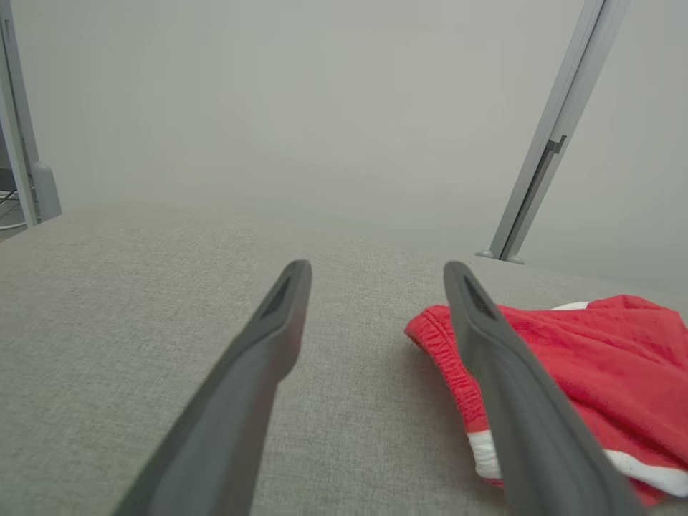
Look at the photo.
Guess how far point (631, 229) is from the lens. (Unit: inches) approx. 26.1in
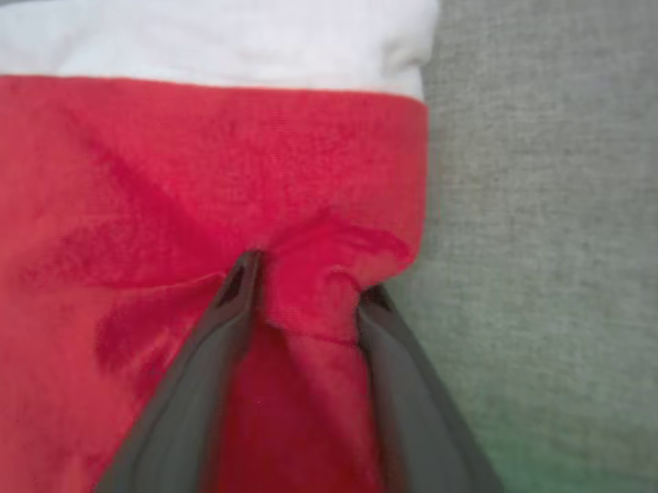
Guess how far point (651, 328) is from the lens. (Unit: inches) approx. 3.0in
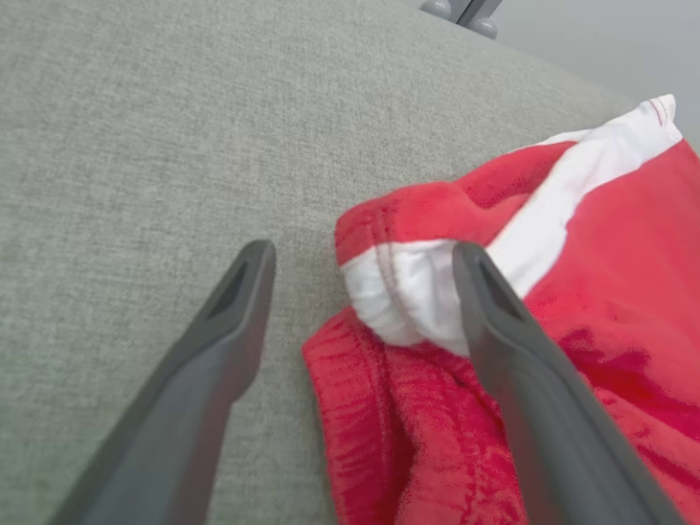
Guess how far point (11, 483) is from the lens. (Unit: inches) approx. 3.9in
